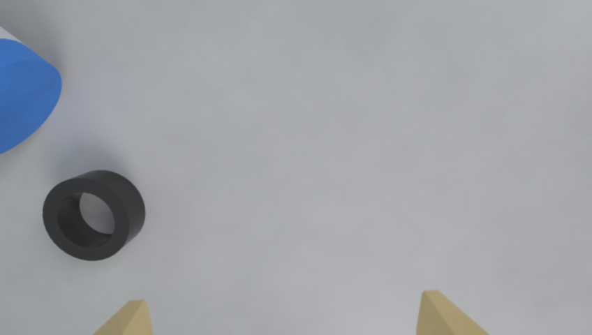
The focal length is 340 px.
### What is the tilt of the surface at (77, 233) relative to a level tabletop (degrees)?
90°

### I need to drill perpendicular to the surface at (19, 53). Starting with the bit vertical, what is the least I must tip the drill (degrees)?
82°

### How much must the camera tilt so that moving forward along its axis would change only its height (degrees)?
13°

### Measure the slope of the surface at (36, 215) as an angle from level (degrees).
0°

